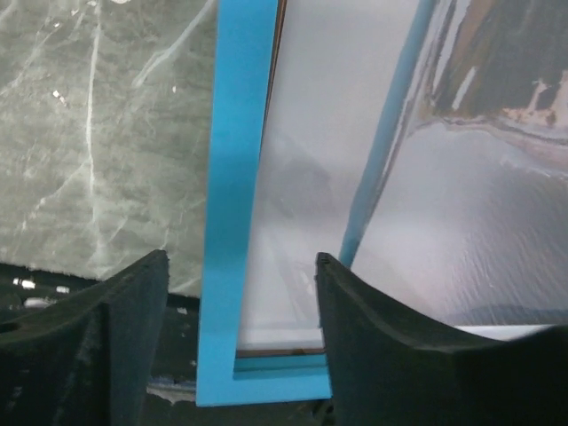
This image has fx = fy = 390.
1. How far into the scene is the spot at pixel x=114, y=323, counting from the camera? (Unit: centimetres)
It's roughly 8.8 cm from the lens.
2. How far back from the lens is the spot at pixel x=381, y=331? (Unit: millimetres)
74 mm, roughly.
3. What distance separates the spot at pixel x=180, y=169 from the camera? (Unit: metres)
Looks like 0.175 m.
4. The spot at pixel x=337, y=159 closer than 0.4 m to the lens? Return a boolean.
true
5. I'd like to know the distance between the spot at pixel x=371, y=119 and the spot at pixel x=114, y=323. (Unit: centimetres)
roughly 14.3 cm
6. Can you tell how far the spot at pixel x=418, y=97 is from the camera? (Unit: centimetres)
Its depth is about 18.2 cm.
